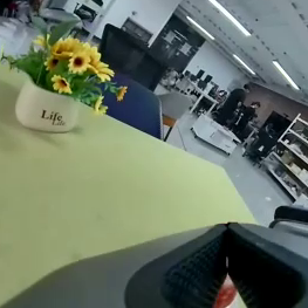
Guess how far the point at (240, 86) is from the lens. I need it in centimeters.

About 452.4 centimeters from the camera.

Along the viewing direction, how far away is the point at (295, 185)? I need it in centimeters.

Around 343.6 centimeters.

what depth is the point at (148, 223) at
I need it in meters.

Roughly 0.308 meters from the viewpoint.

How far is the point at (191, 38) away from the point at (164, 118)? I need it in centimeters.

Close to 409.5 centimeters.

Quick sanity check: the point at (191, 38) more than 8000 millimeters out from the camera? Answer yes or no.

no

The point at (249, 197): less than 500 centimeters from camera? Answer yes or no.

yes

